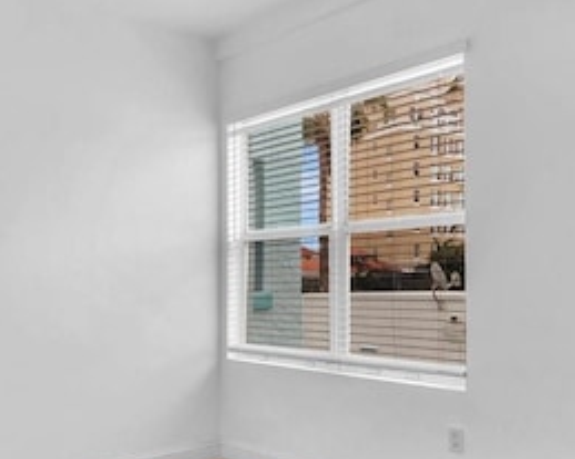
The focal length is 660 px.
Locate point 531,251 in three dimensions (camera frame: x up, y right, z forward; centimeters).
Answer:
(-11, 95, 285)

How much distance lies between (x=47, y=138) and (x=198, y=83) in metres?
1.13

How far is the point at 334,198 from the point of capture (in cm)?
369

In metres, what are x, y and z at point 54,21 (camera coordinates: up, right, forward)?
(1.07, -1.22, 3.43)

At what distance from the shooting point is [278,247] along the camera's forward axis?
397cm

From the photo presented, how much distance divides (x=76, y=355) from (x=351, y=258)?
1.55 m

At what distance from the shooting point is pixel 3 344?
3061 millimetres

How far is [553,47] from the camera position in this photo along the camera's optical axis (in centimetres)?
287

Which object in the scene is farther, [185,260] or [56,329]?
[185,260]

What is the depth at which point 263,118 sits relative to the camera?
4016 millimetres

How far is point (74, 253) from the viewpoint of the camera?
3407 millimetres

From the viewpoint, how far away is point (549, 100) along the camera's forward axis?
2.86 meters

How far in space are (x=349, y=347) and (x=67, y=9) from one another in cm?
231

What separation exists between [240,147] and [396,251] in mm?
1312

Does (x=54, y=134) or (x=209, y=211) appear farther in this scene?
(x=209, y=211)

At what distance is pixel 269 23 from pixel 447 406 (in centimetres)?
230

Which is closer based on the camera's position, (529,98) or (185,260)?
(529,98)

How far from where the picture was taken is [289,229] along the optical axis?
3.88 meters

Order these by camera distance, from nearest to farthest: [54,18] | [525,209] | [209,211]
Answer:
[525,209]
[54,18]
[209,211]

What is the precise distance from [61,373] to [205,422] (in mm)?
1060

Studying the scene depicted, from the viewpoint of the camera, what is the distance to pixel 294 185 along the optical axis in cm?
390

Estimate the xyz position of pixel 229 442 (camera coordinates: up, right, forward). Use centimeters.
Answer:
(-132, -37, 395)

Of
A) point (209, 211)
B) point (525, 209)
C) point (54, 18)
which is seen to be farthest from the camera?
point (209, 211)
